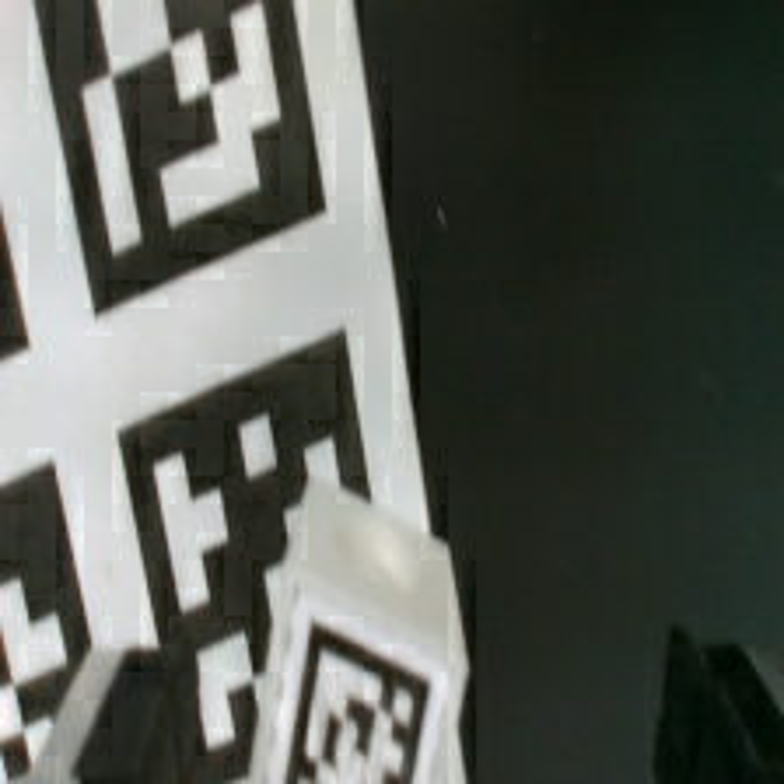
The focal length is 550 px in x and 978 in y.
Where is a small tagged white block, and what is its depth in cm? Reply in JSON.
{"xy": [369, 663], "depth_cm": 8.6}
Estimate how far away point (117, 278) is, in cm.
11.0
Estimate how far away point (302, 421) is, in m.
0.11
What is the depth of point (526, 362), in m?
0.11
